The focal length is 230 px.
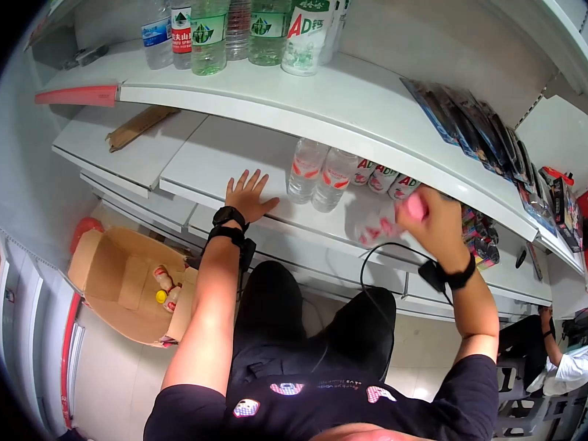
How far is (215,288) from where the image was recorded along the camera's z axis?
1.044 ft

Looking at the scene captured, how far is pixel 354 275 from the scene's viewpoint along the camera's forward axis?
0.800m

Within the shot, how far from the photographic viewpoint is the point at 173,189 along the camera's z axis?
55.0cm

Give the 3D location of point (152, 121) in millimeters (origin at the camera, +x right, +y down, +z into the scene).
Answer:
(-489, -326, 600)

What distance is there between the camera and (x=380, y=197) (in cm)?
62.2

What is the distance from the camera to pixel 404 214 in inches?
12.00

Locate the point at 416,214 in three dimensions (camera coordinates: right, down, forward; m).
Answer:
(0.179, -0.008, 0.297)

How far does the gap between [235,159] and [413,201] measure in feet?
1.559

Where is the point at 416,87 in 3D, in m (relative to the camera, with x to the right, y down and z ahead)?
(0.256, -0.287, 0.369)

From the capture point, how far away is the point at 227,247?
0.378 m

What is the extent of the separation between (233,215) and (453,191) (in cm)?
38.1

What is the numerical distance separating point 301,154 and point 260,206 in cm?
15.4

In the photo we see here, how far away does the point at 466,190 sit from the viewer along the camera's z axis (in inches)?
10.12

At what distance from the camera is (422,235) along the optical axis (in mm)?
290

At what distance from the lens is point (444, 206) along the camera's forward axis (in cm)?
26.8

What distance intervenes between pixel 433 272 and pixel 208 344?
37.5 centimetres
